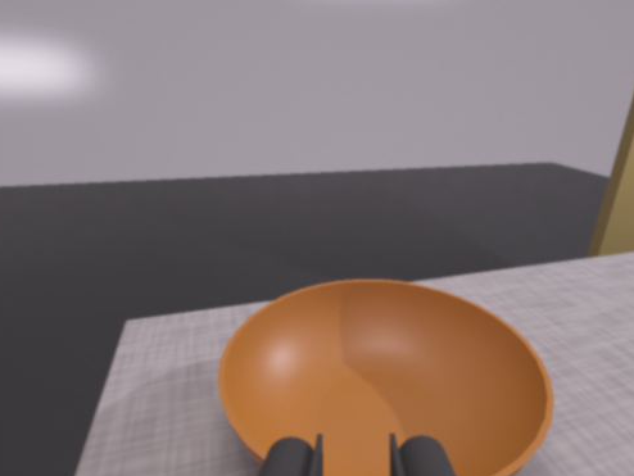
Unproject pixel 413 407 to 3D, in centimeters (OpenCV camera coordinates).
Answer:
(6.0, 10.5, 24.1)

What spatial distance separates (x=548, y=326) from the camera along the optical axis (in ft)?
1.06

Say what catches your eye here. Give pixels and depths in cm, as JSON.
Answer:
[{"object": "bowl", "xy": [385, 382], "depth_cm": 26.2}]

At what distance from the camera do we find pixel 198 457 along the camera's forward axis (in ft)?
0.72

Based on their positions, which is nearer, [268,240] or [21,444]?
[21,444]

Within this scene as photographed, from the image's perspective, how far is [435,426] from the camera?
0.23 m

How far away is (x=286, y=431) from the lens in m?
0.22

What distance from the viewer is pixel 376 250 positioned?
2644 millimetres

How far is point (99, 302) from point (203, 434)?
2.11m

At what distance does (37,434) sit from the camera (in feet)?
4.33

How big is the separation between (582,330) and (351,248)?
7.777ft

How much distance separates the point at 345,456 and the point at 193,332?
0.555 ft

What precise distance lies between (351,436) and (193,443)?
0.09 m

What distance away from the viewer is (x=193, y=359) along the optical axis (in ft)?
0.98

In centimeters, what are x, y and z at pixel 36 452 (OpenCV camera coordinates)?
(-83.2, 64.3, 125.6)

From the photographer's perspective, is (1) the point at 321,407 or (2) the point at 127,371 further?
(2) the point at 127,371

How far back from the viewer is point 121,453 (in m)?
0.23
